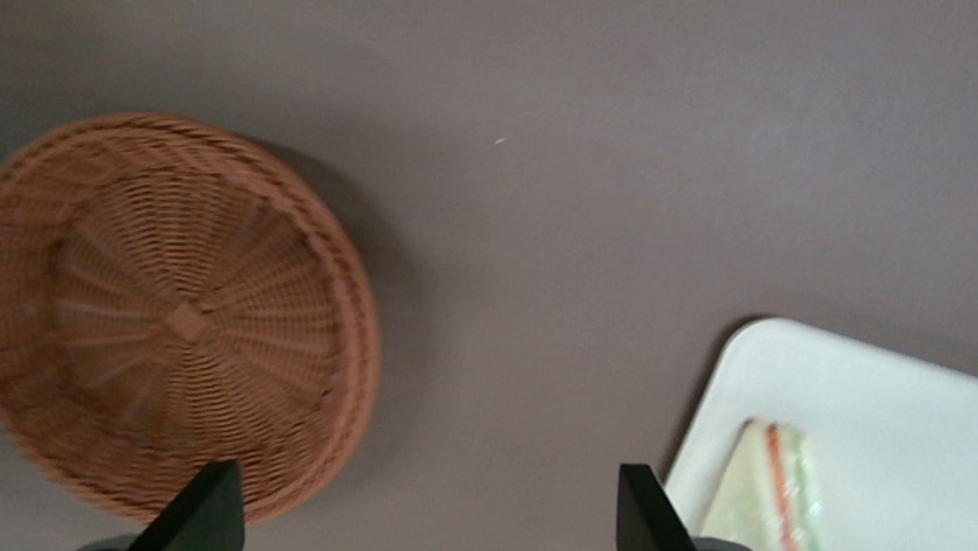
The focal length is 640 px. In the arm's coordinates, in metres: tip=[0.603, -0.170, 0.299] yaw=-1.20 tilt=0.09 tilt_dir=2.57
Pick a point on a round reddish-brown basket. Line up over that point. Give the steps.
Round reddish-brown basket: at (167, 307)
Spot straight below the gripper: (492, 250)
Gap right in the image ≈ -0.233 m
Gap up in the image ≈ -0.039 m
Image right, in the arm's axes = (cos(yaw), sin(yaw)) = (cos(-1.20), sin(-1.20)) = (0.362, -0.932)
Image up, in the arm's axes = (-sin(yaw), cos(yaw)) = (0.932, 0.362)
Move = gap right × image right + gap up × image up = -0.233 × (0.362, -0.932) + (-0.039) × (0.932, 0.362) = (-0.121, 0.203) m
Target = tip + move = (0.603, -0.170) + (-0.121, 0.203) = (0.482, 0.033) m
Length of the move = √((-0.121)² + 0.203²) = 0.236 m
Lined up before the move (within 0.02 m)? 0.236 ≥ 0.02, so no
